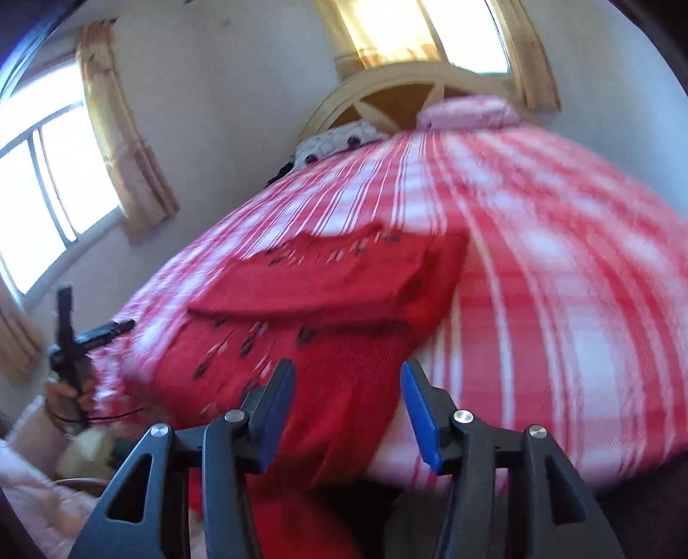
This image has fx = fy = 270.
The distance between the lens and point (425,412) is 78 mm.
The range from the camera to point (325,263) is 376 mm.
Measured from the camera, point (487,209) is 367 mm away.
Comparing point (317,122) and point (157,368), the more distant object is point (317,122).
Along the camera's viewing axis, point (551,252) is 237 mm out.
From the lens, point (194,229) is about 1633 mm away.
